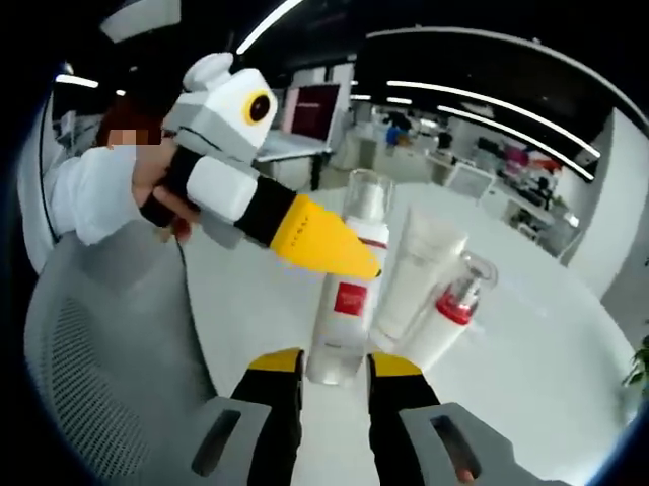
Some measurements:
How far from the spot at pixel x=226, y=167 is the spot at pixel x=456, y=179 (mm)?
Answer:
1874 millimeters
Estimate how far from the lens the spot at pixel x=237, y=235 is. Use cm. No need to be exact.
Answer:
10 centimeters
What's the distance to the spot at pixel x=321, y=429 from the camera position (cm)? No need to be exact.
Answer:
16 centimeters
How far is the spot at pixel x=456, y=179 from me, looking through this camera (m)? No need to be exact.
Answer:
1.52 meters
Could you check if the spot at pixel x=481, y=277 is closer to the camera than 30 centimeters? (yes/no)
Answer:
yes
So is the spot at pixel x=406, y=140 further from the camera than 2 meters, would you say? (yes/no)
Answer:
yes
